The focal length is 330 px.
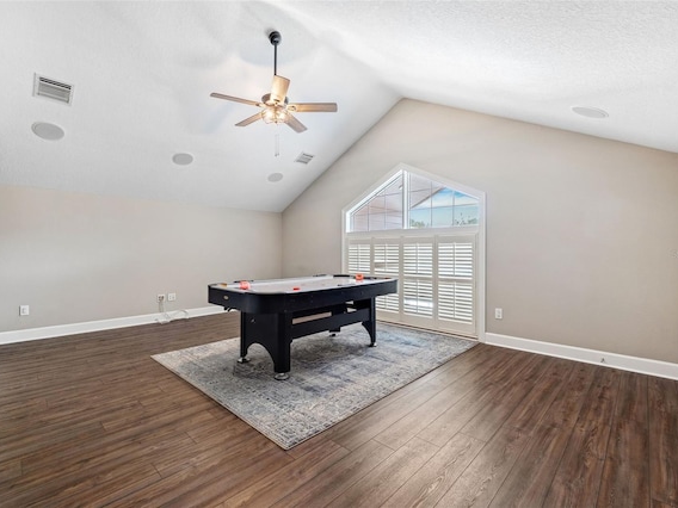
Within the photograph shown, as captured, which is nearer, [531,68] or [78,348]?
[531,68]

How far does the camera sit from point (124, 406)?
2.55 metres

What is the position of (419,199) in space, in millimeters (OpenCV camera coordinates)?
(1255, -848, 5191)

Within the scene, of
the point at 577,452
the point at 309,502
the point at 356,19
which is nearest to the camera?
the point at 309,502

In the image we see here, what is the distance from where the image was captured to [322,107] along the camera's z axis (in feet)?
10.4

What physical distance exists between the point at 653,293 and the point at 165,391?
478 centimetres

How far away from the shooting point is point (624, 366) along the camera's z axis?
351 cm

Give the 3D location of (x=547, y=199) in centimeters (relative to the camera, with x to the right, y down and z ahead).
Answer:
(249, -65, 401)

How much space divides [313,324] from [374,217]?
9.38 feet

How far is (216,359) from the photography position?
11.8 feet

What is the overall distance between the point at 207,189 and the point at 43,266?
98.4 inches

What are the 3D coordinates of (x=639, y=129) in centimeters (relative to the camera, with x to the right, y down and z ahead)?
(262, -109, 294)

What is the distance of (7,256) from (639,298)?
7.39 m

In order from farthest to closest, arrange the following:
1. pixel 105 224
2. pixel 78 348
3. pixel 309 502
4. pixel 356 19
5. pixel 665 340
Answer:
pixel 105 224
pixel 78 348
pixel 665 340
pixel 356 19
pixel 309 502

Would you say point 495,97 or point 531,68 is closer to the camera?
point 531,68

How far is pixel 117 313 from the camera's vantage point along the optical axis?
16.5ft

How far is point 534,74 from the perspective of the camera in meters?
2.47

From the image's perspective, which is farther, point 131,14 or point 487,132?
point 487,132

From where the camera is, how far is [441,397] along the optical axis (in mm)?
2780

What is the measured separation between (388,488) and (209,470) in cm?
99

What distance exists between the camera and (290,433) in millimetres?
2182

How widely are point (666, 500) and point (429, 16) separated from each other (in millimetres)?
2993

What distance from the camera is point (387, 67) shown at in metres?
3.74
